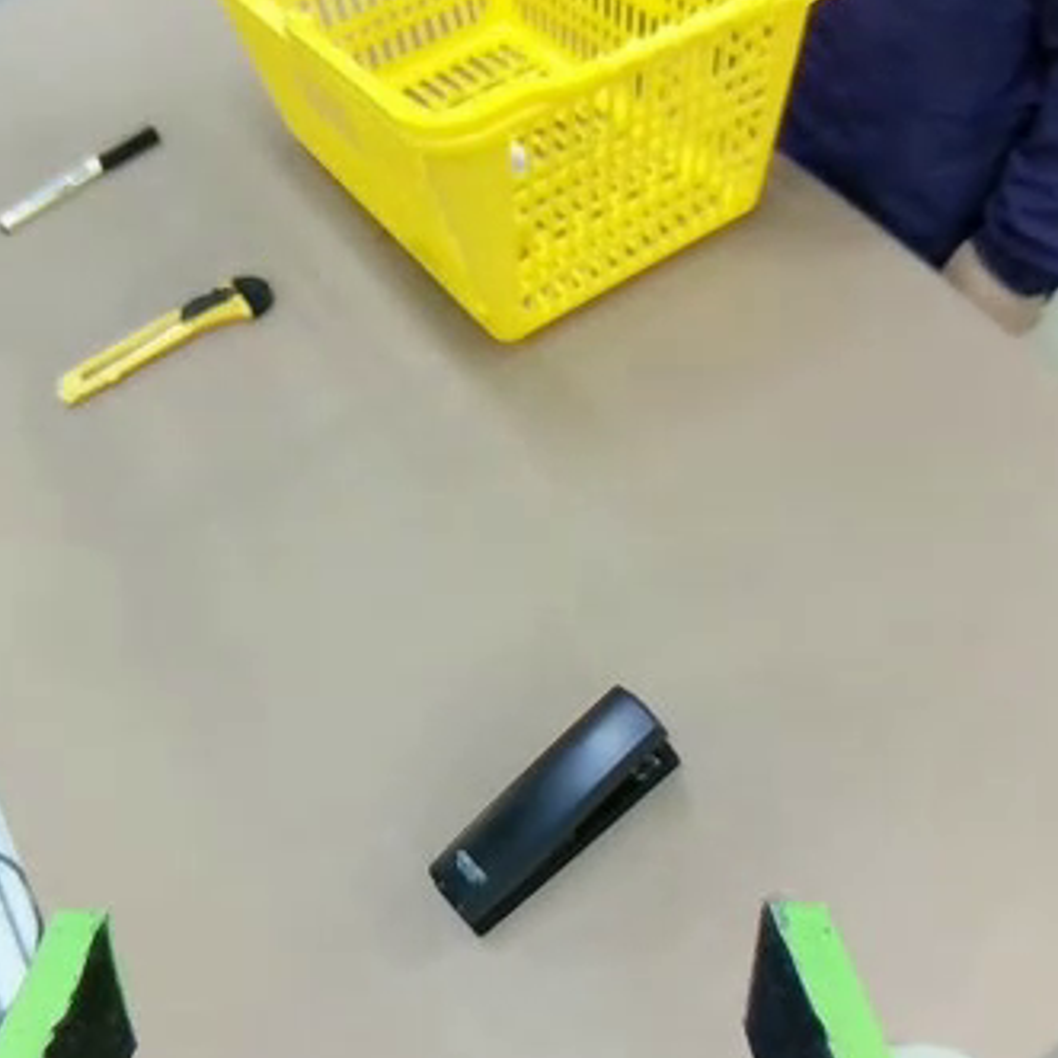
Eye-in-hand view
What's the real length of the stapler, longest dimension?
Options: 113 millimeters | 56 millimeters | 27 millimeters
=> 113 millimeters
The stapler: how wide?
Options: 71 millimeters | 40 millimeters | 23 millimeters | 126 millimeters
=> 40 millimeters
